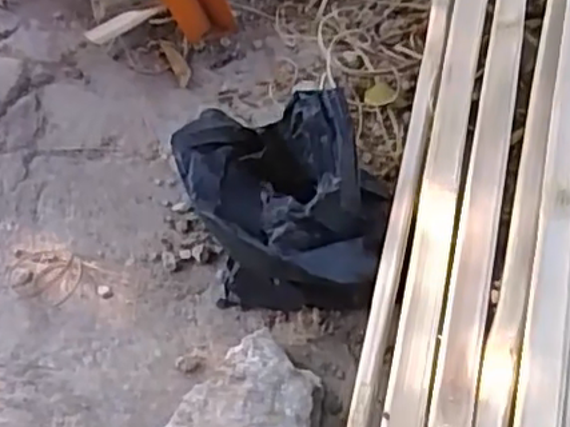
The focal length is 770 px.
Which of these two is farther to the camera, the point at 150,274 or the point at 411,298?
the point at 150,274

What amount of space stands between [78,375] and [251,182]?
0.223 meters

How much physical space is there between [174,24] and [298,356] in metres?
0.397

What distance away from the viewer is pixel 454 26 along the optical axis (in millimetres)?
720

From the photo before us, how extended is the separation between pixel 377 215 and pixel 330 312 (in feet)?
0.313

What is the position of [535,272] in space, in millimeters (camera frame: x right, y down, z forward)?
(195, 46, 598)

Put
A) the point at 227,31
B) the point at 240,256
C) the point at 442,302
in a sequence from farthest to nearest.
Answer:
the point at 227,31
the point at 240,256
the point at 442,302

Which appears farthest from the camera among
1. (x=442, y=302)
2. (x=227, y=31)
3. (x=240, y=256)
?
(x=227, y=31)

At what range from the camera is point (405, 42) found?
2.639 feet

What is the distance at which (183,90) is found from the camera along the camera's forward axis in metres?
0.830

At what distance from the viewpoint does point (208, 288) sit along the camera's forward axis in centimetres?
69.5

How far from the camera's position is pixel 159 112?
82.6cm

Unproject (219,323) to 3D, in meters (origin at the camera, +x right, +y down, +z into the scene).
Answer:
(-0.058, 0.098, 0.681)

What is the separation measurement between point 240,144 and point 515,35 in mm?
276

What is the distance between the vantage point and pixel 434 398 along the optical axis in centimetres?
56.0

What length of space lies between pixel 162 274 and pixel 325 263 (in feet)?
0.549

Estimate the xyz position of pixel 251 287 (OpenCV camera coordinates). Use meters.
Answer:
(-0.029, 0.064, 0.659)

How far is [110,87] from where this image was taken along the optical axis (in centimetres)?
83.1

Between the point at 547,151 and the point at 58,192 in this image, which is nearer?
the point at 547,151

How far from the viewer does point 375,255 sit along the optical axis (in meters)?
0.652

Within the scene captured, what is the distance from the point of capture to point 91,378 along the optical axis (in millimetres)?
657

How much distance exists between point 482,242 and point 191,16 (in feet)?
1.425

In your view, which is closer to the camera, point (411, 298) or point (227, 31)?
point (411, 298)
